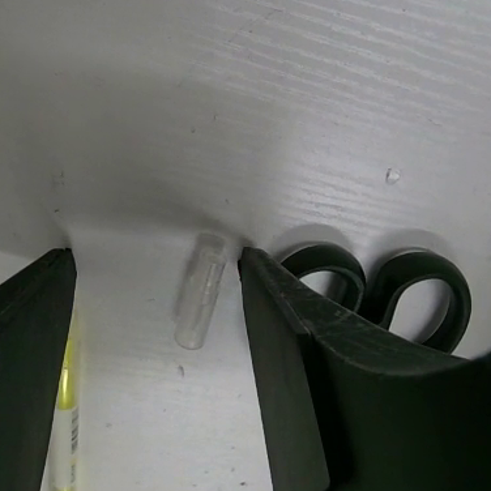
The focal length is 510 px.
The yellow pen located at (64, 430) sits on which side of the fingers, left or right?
left
